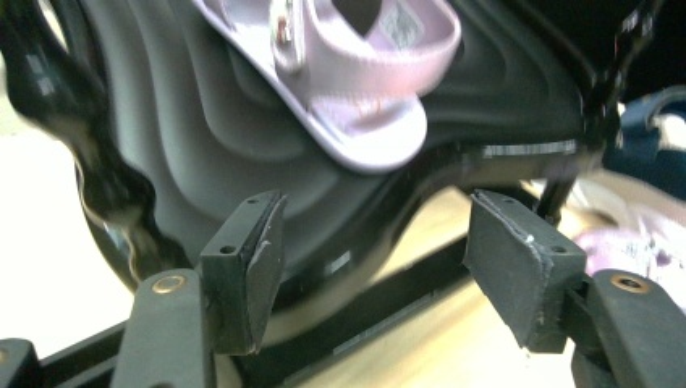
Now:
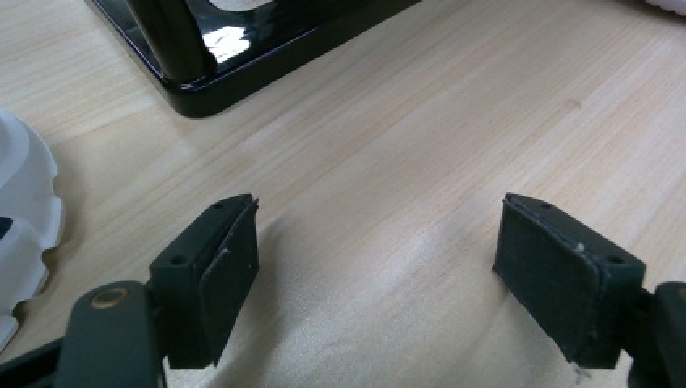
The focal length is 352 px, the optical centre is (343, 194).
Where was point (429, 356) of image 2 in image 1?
out of view
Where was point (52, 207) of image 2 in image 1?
out of view
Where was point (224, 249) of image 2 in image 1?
on the gripper
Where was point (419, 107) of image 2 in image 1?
out of view
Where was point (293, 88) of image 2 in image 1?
out of view
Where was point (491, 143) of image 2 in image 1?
out of view
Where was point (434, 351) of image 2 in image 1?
out of view
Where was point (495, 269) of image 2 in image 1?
on the gripper
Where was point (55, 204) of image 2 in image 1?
out of view
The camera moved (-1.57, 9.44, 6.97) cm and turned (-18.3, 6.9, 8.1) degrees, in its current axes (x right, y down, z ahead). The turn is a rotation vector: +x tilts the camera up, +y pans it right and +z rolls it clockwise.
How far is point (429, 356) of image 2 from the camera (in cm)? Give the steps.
Match in image 1: out of view, so can't triangulate
Depth ≈ 9.3 cm
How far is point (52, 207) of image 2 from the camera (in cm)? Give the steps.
Match in image 1: out of view, so can't triangulate
Depth ≈ 10.0 cm
